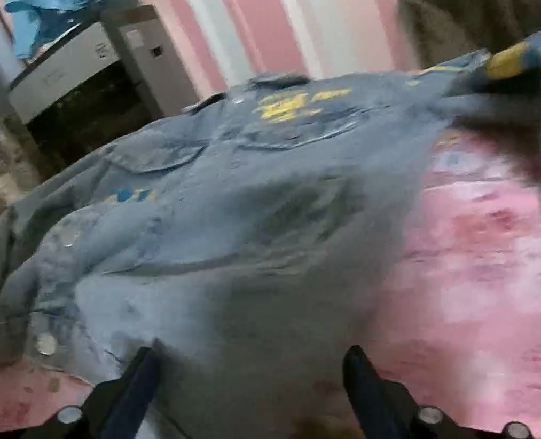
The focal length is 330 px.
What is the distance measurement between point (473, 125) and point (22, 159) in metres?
1.02

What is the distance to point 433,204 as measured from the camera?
18.6 centimetres

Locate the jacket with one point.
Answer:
[248,231]

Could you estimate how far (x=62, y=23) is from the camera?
631mm

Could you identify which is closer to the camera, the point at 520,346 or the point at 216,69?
the point at 520,346

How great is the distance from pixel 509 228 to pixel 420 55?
2.714ft

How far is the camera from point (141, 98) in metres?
0.66

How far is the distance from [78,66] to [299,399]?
0.76 meters

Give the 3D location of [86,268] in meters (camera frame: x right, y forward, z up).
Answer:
(-0.132, 0.207, -0.032)

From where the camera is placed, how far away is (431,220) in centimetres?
17.8

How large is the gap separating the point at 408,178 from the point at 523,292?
0.350 ft

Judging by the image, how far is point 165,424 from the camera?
0.373 ft

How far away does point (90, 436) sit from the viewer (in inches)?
2.23

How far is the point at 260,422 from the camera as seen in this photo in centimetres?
11.2

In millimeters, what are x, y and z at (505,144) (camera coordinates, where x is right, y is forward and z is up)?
(187, 209, 66)

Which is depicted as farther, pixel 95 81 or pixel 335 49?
pixel 335 49

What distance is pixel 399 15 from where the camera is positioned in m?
0.72

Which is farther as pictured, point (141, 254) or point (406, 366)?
point (141, 254)
